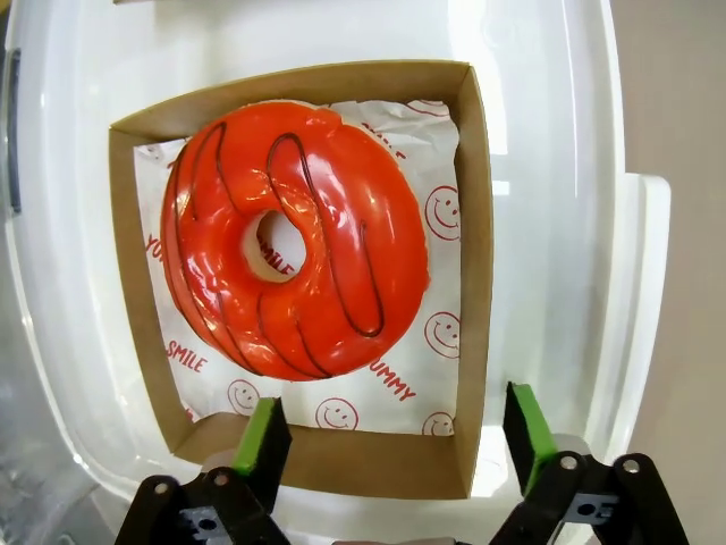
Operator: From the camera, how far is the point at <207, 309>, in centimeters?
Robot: Around 12.5 cm
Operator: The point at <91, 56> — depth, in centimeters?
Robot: Around 15.6 cm
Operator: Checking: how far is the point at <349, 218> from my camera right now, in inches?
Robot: Around 4.3 in
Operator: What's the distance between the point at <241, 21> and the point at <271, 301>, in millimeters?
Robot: Around 112 mm
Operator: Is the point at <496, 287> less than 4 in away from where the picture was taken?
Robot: No
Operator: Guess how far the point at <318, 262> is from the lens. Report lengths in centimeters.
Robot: Around 11.4 cm
